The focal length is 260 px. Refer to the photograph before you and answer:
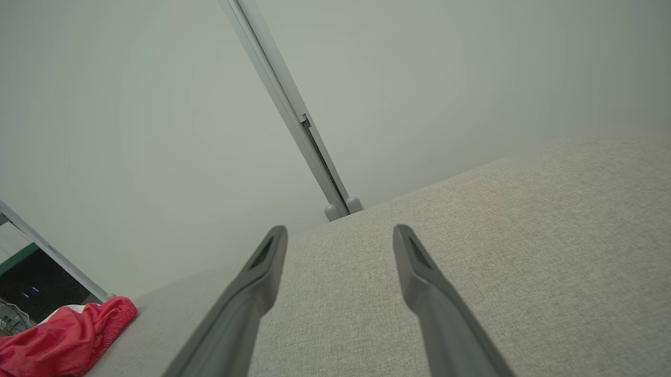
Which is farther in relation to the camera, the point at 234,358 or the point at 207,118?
the point at 207,118

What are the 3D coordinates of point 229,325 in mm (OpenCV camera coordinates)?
(-26, 33, 61)

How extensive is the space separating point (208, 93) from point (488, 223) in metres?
0.670

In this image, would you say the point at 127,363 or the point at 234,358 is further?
the point at 127,363

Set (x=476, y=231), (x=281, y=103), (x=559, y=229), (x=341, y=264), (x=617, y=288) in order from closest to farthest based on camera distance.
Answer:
(x=617, y=288)
(x=559, y=229)
(x=476, y=231)
(x=341, y=264)
(x=281, y=103)

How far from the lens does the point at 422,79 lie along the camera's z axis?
0.637 meters

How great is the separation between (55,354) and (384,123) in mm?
738

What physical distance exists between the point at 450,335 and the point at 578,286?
0.201 m

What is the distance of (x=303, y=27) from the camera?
1.967ft

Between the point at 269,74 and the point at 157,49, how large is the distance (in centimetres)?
26.2

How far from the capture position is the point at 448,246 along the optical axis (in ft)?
0.897

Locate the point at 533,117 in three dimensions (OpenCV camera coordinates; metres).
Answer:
(0.499, -0.179, 0.667)

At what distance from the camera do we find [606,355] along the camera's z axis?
0.466 ft

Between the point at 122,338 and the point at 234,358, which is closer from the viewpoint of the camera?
the point at 234,358

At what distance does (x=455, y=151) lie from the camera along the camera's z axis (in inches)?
27.97

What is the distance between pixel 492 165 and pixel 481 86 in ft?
1.096

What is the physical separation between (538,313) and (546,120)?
2.228 feet

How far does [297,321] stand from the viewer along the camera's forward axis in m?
0.265

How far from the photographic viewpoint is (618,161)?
28.4cm

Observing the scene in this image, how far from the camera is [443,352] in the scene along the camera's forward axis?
0.059 metres

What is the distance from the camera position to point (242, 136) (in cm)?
70.9

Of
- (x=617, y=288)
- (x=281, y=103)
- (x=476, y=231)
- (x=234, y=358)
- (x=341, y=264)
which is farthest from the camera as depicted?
(x=281, y=103)

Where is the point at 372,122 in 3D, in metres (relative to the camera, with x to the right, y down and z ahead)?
(0.092, -0.165, 0.684)
